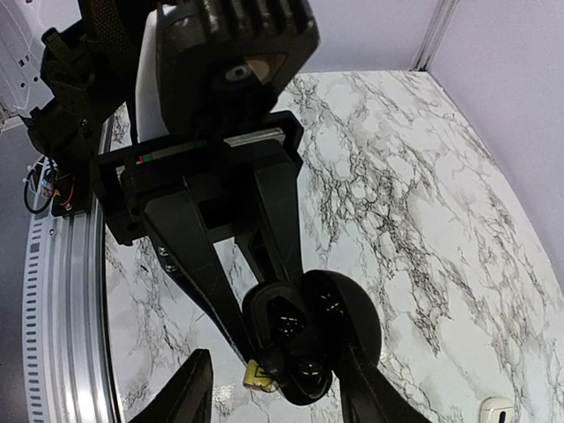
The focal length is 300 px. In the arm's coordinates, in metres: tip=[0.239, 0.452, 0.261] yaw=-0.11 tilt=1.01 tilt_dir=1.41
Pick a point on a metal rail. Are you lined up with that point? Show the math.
Metal rail: pixel (67, 360)
Spot straight below the gripper: (277, 363)
Gap right in the image: about -0.238 m
Gap up in the image: about -0.013 m
Image right, in the arm's axes = (cos(yaw), sin(yaw)) = (cos(-0.11), sin(-0.11)) = (0.994, -0.110)
Image up, in the arm's axes = (-sin(yaw), cos(yaw)) = (0.110, 0.994)
Move = gap right * image right + gap up * image up = -0.238 * (0.994, -0.110) + (-0.013) * (0.110, 0.994) = (-0.238, 0.013) m
Target = tip + move = (0.239, 0.452) + (-0.238, 0.013) = (0.001, 0.465) m
Length of the move = sqrt((-0.238)^2 + 0.013^2) = 0.238 m
Lined up (within 0.02 m)? 0.238 >= 0.02, so no
